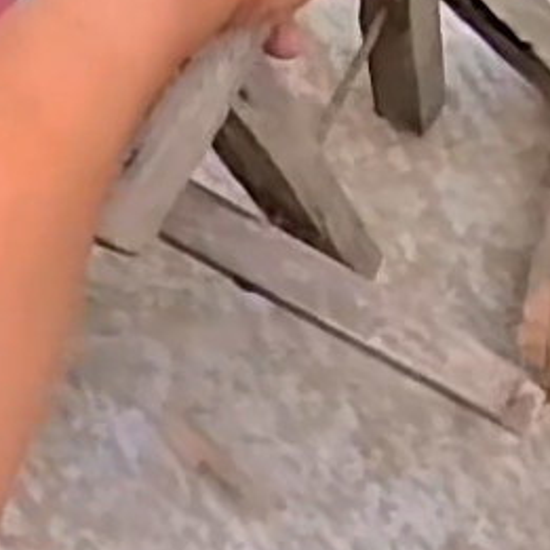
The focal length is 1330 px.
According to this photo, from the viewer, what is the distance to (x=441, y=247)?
676mm

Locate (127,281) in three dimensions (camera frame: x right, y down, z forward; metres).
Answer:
(-0.075, 0.003, 0.690)

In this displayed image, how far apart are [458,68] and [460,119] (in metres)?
0.026

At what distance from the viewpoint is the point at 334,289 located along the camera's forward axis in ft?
1.765

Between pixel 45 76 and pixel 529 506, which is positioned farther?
pixel 529 506

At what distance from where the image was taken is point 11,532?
2.282 feet

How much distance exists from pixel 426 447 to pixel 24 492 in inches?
8.06

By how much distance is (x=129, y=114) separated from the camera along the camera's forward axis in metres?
0.323

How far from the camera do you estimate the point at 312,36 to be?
2.277 ft

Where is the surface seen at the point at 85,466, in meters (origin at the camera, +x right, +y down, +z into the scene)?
(-0.096, 0.097, 0.694)

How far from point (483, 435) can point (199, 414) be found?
14.5 centimetres

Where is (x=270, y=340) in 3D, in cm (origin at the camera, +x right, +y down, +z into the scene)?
(-0.2, 3.3, 68.6)

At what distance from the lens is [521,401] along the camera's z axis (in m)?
0.581

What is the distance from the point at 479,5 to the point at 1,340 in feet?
1.193

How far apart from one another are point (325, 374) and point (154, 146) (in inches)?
11.82

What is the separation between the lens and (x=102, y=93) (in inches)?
12.32

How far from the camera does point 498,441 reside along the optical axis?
2.230 ft

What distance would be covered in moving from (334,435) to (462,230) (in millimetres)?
123

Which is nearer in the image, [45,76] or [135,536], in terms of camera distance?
[45,76]

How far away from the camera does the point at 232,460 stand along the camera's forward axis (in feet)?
2.258
